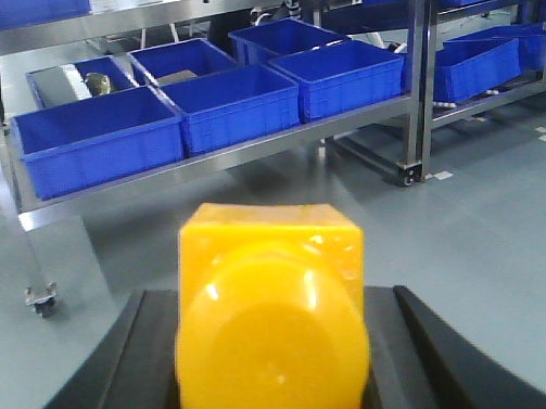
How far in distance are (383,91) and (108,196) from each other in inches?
41.93

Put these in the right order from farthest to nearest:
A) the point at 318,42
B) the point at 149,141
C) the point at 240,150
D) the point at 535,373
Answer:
the point at 318,42 > the point at 240,150 > the point at 149,141 > the point at 535,373

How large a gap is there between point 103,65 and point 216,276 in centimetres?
228.6

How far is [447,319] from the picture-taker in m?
1.510

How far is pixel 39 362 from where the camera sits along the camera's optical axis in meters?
1.562

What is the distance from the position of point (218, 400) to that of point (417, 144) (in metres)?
2.157

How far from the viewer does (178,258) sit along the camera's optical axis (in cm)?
192.9

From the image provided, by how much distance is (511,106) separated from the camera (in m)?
2.818

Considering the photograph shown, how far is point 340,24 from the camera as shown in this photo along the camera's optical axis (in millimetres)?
2396

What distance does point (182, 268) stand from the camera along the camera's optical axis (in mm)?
93

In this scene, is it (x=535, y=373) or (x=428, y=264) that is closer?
(x=535, y=373)

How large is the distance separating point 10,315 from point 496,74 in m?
2.127

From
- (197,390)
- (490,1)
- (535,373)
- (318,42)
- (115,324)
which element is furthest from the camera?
(318,42)

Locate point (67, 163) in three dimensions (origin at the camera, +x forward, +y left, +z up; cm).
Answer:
(154.5, 59.2, 11.9)

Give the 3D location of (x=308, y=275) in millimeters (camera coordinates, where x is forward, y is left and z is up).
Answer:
(85, -6, -11)

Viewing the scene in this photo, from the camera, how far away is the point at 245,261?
0.285 ft

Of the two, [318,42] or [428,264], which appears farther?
[318,42]

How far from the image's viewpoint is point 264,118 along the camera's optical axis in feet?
5.908

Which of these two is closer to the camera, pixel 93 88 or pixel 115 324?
pixel 115 324

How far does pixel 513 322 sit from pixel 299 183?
106.2 centimetres

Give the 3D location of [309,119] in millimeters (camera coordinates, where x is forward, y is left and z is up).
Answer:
(1891, -130, 301)

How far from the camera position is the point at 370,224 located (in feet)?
6.589

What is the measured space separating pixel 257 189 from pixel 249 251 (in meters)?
2.222
